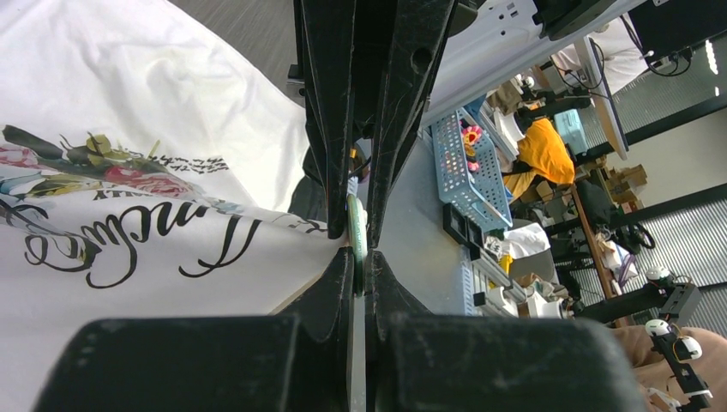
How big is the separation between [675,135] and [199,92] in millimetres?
4656

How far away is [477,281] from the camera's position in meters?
0.832

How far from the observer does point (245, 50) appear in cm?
54.0

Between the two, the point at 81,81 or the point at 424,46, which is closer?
the point at 424,46

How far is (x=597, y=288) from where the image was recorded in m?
2.993

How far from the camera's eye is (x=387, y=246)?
0.622 meters

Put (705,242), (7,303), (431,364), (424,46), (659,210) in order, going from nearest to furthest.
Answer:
(431,364)
(424,46)
(7,303)
(705,242)
(659,210)

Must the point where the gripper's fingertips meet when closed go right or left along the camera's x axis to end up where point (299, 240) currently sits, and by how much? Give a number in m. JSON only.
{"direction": "left", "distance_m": 0.026}

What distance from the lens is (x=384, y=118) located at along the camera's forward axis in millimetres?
150

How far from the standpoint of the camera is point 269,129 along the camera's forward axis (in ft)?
1.684

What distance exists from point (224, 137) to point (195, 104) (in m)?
0.048

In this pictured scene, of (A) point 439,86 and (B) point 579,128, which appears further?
(B) point 579,128

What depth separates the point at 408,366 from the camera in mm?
31

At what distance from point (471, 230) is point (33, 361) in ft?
2.581

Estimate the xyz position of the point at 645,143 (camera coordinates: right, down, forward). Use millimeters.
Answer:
(2958, -665, 3851)

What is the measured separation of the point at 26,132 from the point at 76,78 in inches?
2.96

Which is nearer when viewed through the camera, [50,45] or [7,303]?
[7,303]

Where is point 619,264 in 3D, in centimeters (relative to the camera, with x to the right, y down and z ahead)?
(175.3, 39.5, 251.4)

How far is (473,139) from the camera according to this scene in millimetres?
1025

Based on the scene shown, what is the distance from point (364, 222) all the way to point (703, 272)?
12.574 ft

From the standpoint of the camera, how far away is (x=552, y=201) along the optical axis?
3461mm

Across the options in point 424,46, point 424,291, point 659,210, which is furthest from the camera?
point 659,210

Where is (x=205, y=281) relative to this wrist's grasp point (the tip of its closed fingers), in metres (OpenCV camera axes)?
(-0.073, 0.018, 0.029)

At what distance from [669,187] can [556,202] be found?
117.9cm

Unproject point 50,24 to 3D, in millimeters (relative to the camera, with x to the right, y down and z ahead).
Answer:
(-291, -169, 340)

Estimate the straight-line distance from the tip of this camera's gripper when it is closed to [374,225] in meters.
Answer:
0.016

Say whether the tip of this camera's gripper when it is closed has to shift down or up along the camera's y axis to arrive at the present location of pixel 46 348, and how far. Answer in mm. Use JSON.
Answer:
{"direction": "down", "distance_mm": 80}
